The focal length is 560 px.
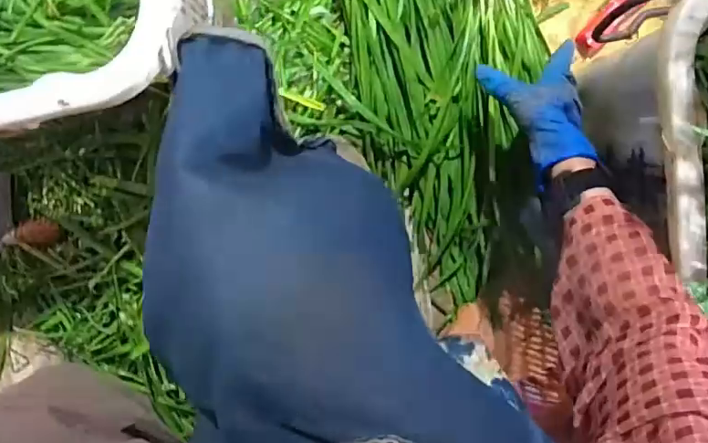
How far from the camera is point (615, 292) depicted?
359 mm

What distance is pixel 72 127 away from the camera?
609 millimetres

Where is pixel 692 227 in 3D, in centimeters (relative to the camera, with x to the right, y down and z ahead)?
(23.9, 1.7, 35.1)

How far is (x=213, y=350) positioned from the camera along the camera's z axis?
0.906 ft

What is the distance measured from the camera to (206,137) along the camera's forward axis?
0.320 m

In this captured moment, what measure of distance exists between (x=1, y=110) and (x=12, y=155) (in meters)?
0.364

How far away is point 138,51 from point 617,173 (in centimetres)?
43.1

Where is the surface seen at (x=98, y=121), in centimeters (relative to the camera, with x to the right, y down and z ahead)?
(-28.5, -9.6, 57.0)

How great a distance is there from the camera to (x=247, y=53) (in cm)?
38.2

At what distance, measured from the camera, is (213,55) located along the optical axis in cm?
36.1

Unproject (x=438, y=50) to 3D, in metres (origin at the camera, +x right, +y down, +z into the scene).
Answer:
(0.096, -0.193, 0.613)

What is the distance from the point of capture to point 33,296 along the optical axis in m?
0.675

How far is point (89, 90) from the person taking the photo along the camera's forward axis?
1.102ft

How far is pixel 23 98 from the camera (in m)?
0.333
